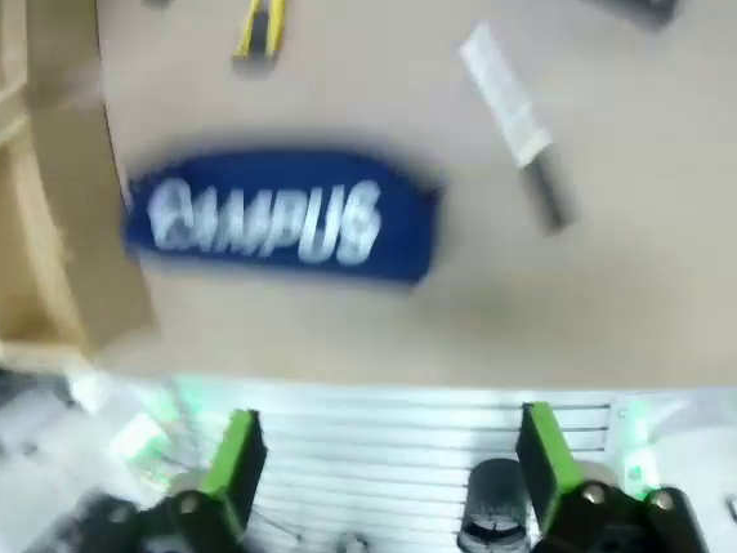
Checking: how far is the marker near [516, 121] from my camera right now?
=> 26.8 cm
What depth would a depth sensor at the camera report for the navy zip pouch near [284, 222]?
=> 25.9 cm
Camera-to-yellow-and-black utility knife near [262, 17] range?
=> 28.2 cm
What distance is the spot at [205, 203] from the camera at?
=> 27.2 cm
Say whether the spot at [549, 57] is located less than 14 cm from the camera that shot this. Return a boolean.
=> false
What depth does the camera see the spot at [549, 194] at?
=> 27.4 cm
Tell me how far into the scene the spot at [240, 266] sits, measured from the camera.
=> 26.5 cm
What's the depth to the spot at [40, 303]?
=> 43.7 cm
